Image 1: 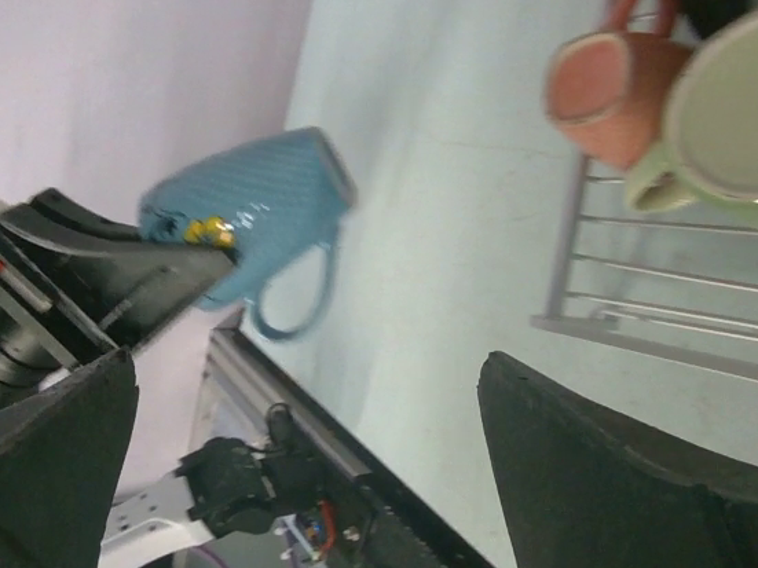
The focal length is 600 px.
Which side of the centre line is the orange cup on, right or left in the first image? Right
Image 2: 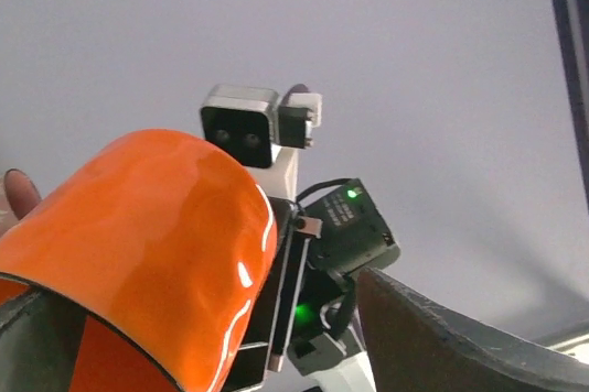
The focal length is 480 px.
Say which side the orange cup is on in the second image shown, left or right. Left
